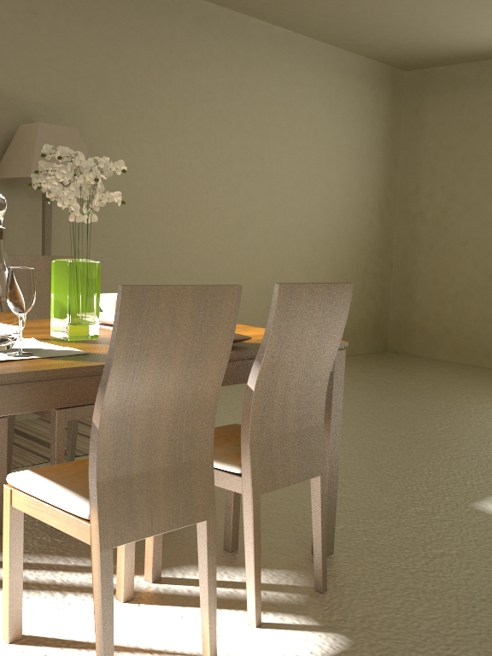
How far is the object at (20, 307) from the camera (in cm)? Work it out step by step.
Endpoints: (21, 266), (21, 355)
True size ~ 23.5 cm
Apparent size = 355 - 266 = 89 px
Focal length ~ 760 px
Distance from the camera = focal length * true size / apparent size = 760 * 23.5 / 89 = 200.7 cm
